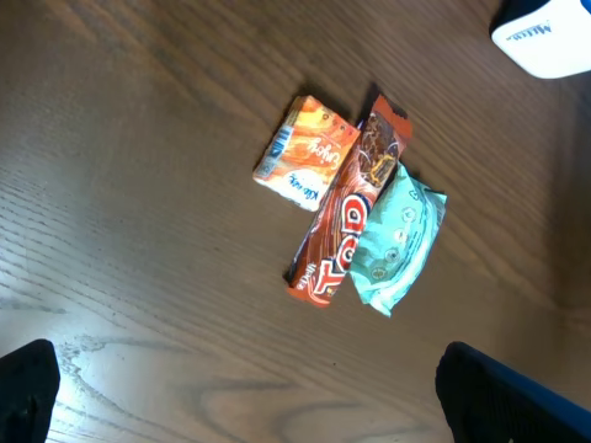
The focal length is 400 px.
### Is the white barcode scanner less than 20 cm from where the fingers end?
no

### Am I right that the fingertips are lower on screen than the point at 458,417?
no

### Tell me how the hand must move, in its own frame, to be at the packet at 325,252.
right: 6.7 cm, down: 9.7 cm, forward: 21.7 cm

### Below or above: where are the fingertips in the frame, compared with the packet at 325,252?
below

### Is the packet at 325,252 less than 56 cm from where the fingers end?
yes

